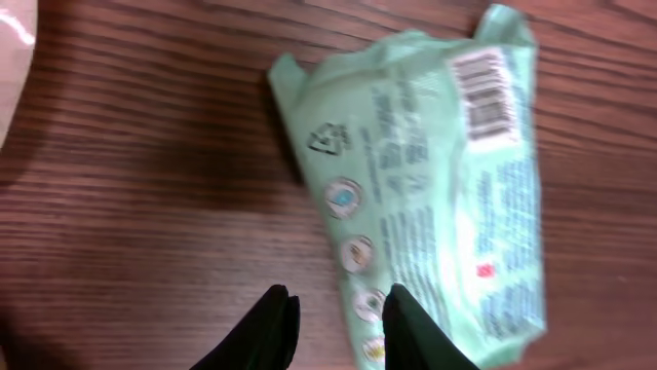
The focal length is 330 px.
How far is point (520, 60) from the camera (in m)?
0.102
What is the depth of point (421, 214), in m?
0.102
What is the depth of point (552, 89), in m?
0.124
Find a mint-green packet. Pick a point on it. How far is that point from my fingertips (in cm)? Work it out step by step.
Where the fingertips would meet: pixel (326, 304), depth: about 9.5 cm
Mint-green packet: pixel (440, 185), depth: about 10.1 cm
Forward = object depth - fingertip depth = 10.1 - 9.5 = 0.6 cm
Right of the fingertips: about 3.5 cm
Down from the fingertips: about -3.4 cm
Distance = sqrt(forward^2 + right^2 + down^2) = sqrt(0.6^2 + 3.5^2 + (-3.4)^2) = 4.9 cm
